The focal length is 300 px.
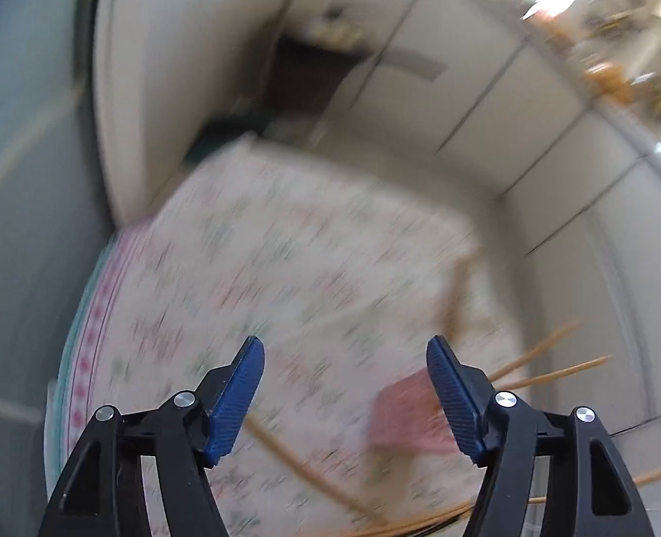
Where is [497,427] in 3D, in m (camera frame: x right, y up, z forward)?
(0.045, -0.044, 0.063)

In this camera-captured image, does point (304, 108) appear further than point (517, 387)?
Yes

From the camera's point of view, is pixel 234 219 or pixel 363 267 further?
pixel 363 267

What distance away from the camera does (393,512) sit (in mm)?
237

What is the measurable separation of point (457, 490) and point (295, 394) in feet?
0.82

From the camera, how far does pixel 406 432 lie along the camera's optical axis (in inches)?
8.34

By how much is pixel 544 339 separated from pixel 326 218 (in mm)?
856

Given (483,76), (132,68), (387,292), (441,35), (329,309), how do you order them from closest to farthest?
(132,68), (329,309), (387,292), (441,35), (483,76)

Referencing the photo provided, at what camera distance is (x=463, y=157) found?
1106mm

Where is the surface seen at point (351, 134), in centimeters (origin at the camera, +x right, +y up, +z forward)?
(7.8, 52.6, 107.1)

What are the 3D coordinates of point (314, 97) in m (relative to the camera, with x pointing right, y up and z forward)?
(-0.054, 0.508, 0.775)

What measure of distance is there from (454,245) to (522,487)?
19.56 inches

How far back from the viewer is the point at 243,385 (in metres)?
0.09

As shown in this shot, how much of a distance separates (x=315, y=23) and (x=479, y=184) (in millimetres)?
990

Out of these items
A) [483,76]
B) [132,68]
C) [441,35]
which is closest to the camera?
[132,68]

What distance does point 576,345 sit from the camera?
2.079 ft

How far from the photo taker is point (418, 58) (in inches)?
31.62

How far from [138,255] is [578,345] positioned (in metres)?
1.04

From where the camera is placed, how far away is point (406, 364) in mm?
346

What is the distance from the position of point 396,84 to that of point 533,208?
73.5cm

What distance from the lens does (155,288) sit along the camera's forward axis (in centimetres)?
28.1

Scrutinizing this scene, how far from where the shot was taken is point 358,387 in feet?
1.02

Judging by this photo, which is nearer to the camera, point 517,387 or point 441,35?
point 517,387
